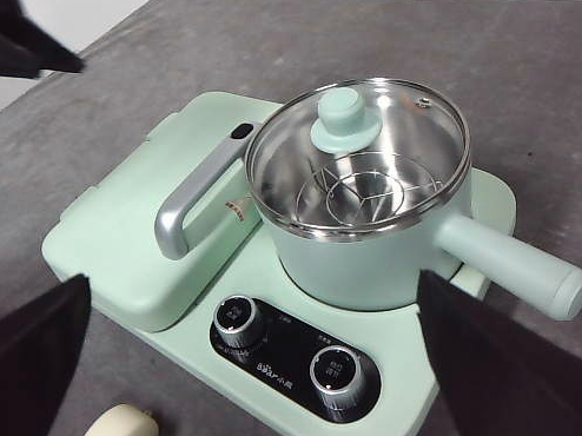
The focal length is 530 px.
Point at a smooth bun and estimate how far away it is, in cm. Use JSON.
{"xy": [123, 427], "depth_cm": 38.4}
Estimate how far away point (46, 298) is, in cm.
10.6
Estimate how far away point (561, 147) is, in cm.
50.7
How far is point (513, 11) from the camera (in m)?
0.694
